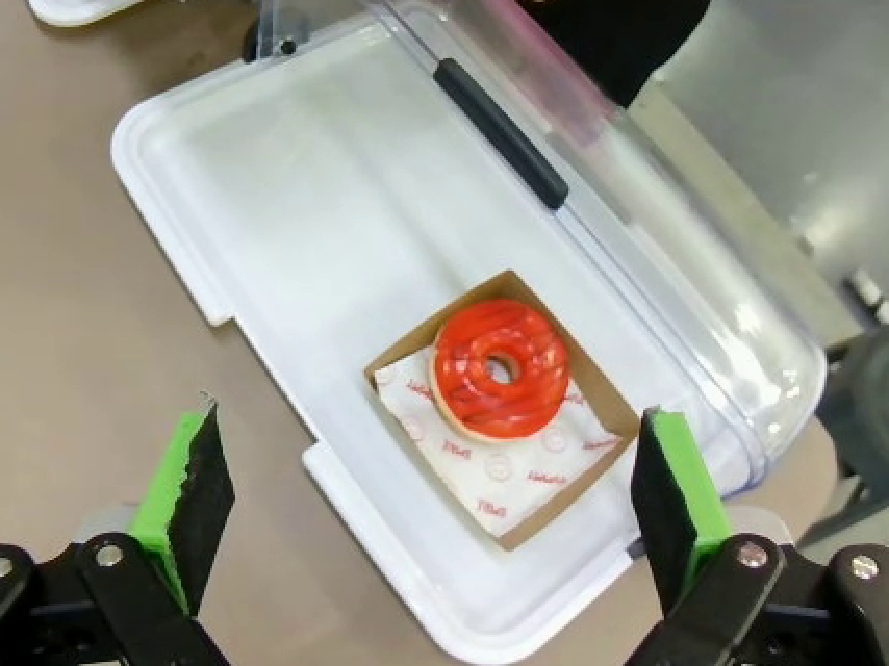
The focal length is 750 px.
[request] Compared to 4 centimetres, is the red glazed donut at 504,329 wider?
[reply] yes
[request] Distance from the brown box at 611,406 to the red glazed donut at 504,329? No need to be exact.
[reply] 9 centimetres
